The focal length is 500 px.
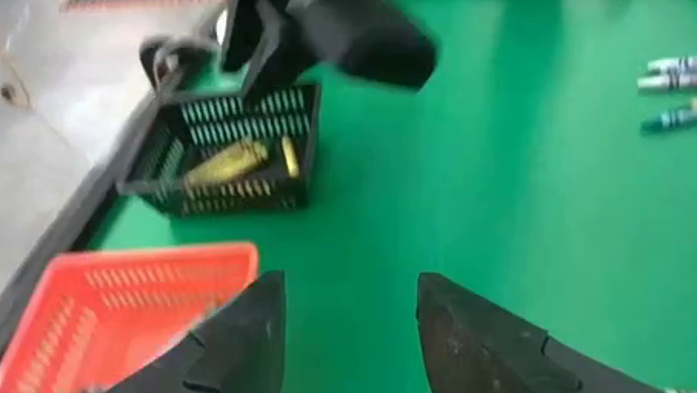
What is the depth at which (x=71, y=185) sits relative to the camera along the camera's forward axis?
1822 mm

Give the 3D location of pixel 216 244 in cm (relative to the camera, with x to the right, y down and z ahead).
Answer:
(-10.6, 3.8, 38.9)

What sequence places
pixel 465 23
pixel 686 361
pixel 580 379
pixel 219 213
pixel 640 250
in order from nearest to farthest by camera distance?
pixel 580 379, pixel 686 361, pixel 640 250, pixel 219 213, pixel 465 23

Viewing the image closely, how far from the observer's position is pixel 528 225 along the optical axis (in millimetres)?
351

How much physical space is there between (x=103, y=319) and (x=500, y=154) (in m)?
0.32

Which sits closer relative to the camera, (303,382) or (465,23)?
(303,382)

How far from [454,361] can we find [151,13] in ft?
9.78

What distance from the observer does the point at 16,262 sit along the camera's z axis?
5.264 ft

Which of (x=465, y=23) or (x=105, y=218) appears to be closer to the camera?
(x=105, y=218)

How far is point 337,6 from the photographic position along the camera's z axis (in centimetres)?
21.6

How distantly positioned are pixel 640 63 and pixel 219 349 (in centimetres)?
47.0

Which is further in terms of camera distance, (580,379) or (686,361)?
(686,361)

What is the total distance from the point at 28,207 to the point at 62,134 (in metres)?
0.42

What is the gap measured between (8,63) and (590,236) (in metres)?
3.14

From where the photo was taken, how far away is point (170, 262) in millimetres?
318

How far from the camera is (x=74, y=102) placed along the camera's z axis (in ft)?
7.27

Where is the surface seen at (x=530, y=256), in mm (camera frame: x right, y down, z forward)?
(118, 39, 335)

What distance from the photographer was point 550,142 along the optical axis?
0.40 metres

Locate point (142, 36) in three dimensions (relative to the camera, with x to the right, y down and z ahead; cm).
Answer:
(-106.9, -82.8, 250.5)

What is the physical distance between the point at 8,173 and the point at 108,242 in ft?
6.44

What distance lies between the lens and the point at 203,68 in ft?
1.85

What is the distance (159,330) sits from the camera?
339mm

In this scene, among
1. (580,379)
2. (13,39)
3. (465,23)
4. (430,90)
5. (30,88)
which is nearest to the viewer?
(580,379)
